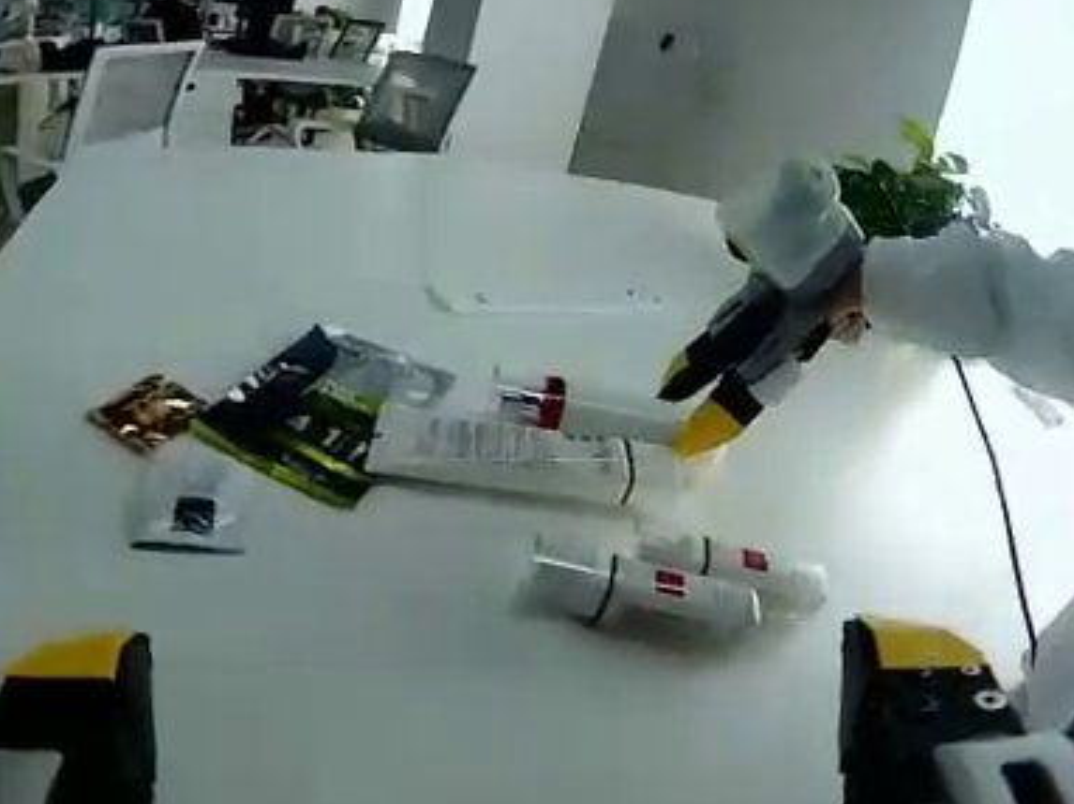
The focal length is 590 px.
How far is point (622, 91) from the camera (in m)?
3.479
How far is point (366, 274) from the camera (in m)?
0.555
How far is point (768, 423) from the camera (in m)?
0.478
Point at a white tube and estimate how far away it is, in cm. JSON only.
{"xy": [456, 451], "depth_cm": 33.8}
